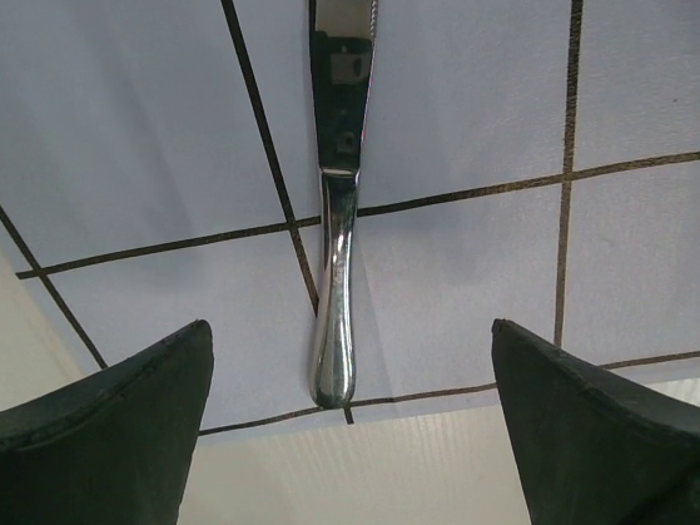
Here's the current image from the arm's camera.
Operator: Out of the point at [84, 82] and the point at [617, 427], which one is the farther away?
Robot: point at [84, 82]
Operator: So how far away from us is the point at [319, 93] in this picture? Give it in mm.
Robot: 127
Operator: Can you tell how far the knife at [336, 221] is from the camera? Give it in mm.
Robot: 148
Operator: I'm trying to figure out how much farther back the point at [486, 228] is than the point at [376, 95]. Any idea? Give it in mm.
Robot: 22
Operator: Quick one: depth of the point at [341, 102]? Give it in mm.
Robot: 128
Operator: Work out how far the point at [614, 48] is from the camera's viewpoint. Give it in mm.
Robot: 123
